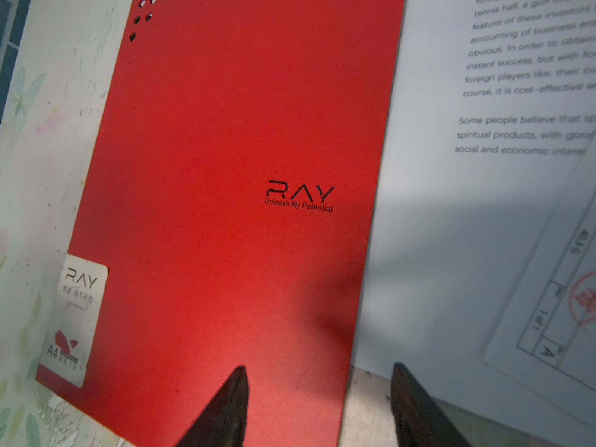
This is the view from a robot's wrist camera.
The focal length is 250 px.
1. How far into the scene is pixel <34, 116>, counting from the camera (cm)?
35.5 cm.
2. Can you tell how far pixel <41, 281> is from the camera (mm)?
278 mm.
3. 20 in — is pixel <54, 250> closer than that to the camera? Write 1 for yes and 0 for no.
1
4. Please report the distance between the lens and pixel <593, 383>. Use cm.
7.8 cm.
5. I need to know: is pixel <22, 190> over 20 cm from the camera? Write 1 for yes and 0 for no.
1
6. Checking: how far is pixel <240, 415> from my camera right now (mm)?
83 mm.
